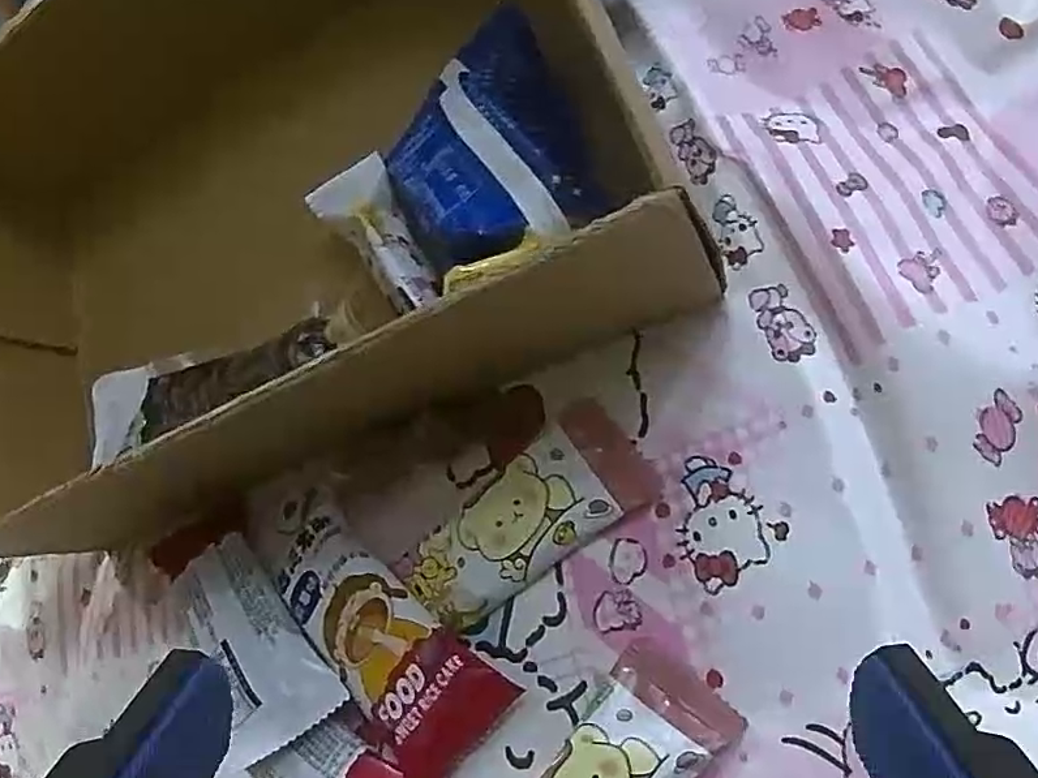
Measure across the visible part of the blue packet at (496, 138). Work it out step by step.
True size ~ 6.2 cm
Edge pixels: (394, 192), (569, 101)
Size in the image = sqrt((569 - 394)**2 + (192 - 101)**2) = 197 px
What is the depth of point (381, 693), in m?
0.216
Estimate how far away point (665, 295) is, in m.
0.215
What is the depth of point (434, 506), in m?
0.253
